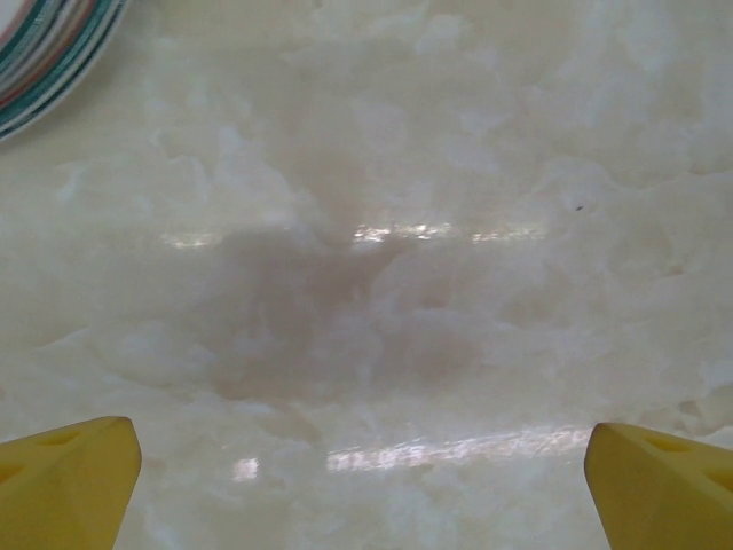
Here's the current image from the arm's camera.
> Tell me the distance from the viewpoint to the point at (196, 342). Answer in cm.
18.9 cm
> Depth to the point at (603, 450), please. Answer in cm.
8.9 cm
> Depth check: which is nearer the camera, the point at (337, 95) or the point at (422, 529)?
the point at (337, 95)
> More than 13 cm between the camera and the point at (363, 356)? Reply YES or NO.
YES
